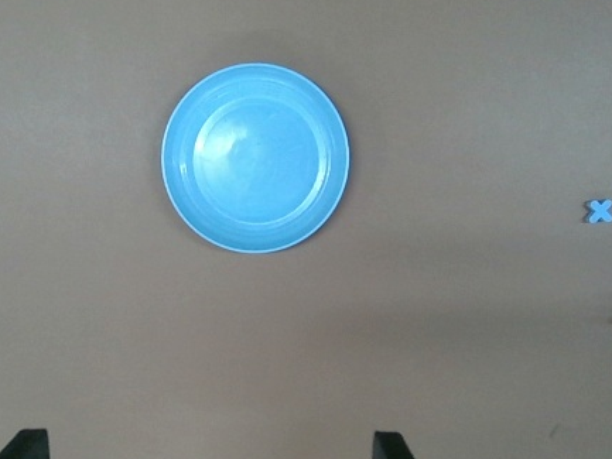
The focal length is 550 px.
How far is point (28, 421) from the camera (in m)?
0.665
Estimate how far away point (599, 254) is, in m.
0.601
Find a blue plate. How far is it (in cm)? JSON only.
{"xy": [255, 147], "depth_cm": 59.7}
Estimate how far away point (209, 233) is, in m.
0.599
